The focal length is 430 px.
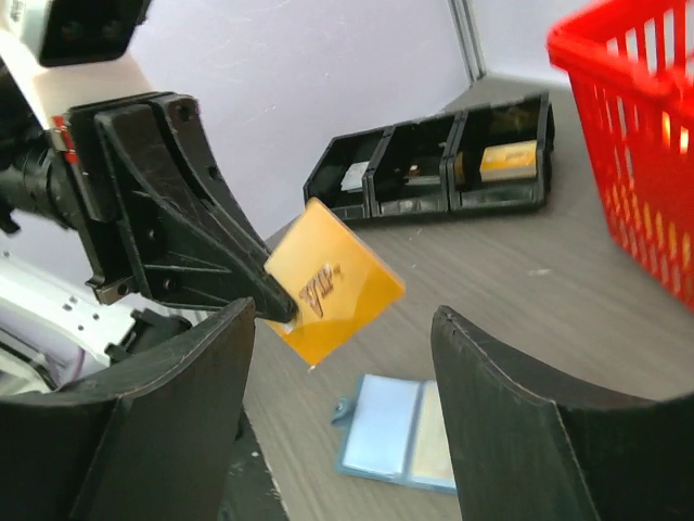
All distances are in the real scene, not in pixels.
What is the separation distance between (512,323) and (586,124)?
0.676ft

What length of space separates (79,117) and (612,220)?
46.3 cm

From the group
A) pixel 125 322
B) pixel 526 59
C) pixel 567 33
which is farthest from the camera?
pixel 526 59

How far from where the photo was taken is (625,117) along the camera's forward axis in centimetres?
30.7

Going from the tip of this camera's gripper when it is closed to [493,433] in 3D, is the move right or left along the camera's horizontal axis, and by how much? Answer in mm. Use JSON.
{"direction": "right", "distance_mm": 32}

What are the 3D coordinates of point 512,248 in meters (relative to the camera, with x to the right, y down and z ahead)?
(0.200, -0.015, 0.518)

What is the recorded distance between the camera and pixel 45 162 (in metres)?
0.22

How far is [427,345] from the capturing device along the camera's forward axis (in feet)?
1.56

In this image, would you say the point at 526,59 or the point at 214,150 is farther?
the point at 526,59

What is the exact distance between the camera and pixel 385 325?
52.3cm

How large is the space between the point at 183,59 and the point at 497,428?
2.344 ft

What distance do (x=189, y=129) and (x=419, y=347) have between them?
0.35m

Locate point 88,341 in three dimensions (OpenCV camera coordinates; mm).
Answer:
(-279, 87, 451)

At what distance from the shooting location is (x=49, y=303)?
0.45 meters

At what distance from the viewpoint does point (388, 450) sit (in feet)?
1.32

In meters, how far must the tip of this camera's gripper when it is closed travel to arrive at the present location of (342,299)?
0.04

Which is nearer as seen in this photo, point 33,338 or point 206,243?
point 206,243

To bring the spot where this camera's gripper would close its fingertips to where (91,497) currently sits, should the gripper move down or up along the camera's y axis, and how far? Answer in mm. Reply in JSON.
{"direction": "down", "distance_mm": 17}

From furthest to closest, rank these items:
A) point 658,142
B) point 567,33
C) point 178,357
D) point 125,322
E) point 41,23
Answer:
point 125,322 → point 567,33 → point 658,142 → point 41,23 → point 178,357

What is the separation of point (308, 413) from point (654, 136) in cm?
41.4

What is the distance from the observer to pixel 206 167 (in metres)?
0.21

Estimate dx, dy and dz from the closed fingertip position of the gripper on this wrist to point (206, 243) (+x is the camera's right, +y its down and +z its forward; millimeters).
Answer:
(-64, -26, 52)

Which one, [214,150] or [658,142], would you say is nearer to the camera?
[658,142]

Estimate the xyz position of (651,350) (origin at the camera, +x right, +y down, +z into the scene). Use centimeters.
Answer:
(26.8, 8.0, 37.2)

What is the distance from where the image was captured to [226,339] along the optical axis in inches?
4.53

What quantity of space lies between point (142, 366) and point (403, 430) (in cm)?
36.6

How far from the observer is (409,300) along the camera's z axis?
0.53m
